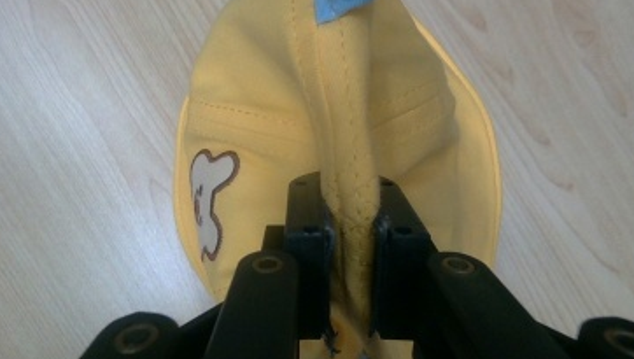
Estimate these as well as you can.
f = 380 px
Compute the norm of the vector from the spot @ x=351, y=219 to point x=536, y=153. In cm, please. Answer in JSON.
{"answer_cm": 21.3}
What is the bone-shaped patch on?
The left side of the yellow hat.
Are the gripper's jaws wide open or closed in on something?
The jaws are closed in on something between them.
In terms of distance to the camera, which is greater: point x=552, y=100 or point x=133, y=247? Answer in JSON.
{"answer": "point x=552, y=100"}
Find the depth of point x=536, y=153. In cm, please. Answer in JSON.
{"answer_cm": 25.2}
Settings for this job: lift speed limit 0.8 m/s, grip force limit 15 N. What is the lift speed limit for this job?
The lift speed limit is 0.8 m/s.
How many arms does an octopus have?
Eight arms.
4 cm — is the spot @ x=351, y=219 closer than that to the camera? Answer in JSON.
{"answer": false}
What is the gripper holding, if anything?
It is pinching a fold of a yellow fabric hat.
